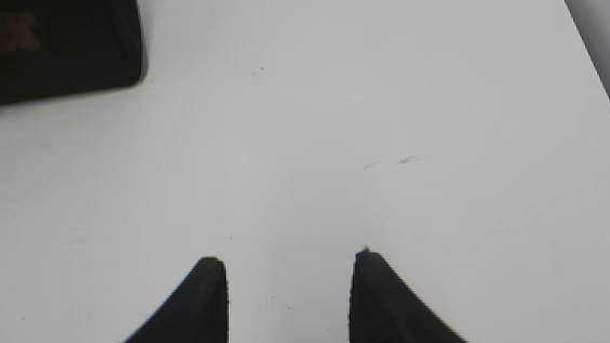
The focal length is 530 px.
> would 100 mm of forward travel leave the gripper short of the black bag at pixel 50,23
(yes/no)
Yes
> How far do the fingertips need to slide left or right to match up with the black bag at pixel 50,23? Measure in mm. No need to be exact. Reply in plain English.
Probably 143 mm to the left.
> Which direction, up or down in its own view, must the hand go to point right at the black bag at pixel 50,23? Reply in plain English.
Needs to go up.
